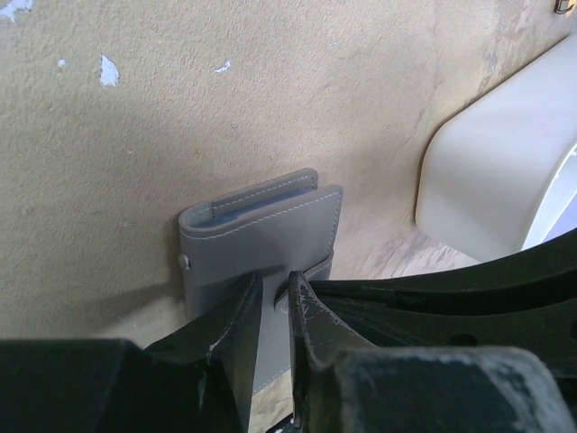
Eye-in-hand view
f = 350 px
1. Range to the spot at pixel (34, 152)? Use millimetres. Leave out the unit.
90
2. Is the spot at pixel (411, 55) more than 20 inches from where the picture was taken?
no
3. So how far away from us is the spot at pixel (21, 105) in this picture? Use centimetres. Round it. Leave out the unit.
8
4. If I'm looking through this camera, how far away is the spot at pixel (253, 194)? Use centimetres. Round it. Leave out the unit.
15
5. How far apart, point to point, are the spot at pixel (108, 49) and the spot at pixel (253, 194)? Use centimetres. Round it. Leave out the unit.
7
